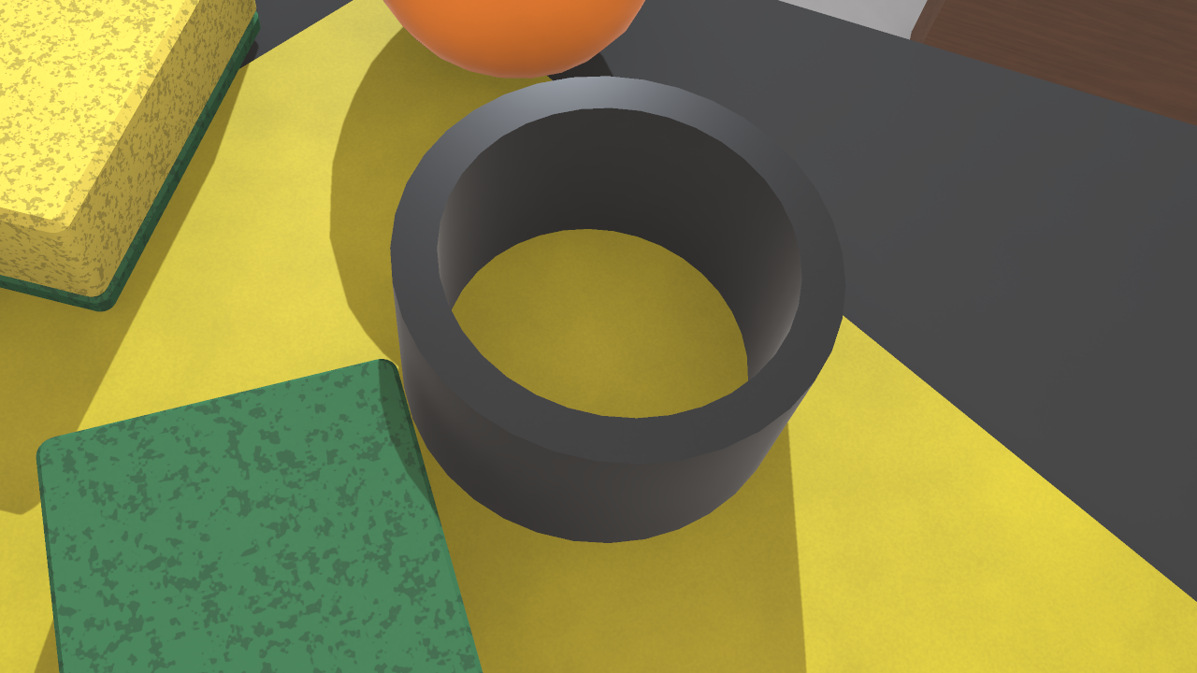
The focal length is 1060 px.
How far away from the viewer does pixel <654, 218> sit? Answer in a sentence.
The scene depth at pixel <654, 218> is 27cm.
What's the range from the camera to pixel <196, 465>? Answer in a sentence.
From the look of it, pixel <196, 465> is 20cm from the camera.
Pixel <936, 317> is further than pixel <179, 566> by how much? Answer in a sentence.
The depth of pixel <936, 317> minus the depth of pixel <179, 566> comes out to 9cm.
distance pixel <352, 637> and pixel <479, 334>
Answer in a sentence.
The 3D distance between pixel <352, 637> and pixel <479, 334> comes to 9cm.
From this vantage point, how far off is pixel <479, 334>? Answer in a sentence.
The estimated depth of pixel <479, 334> from the camera is 26cm.
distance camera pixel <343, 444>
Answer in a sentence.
The range from the camera to pixel <343, 444> is 21cm.
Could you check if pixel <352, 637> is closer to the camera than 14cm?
No
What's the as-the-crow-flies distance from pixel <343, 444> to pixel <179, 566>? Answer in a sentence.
The Euclidean distance from pixel <343, 444> to pixel <179, 566> measures 4cm.
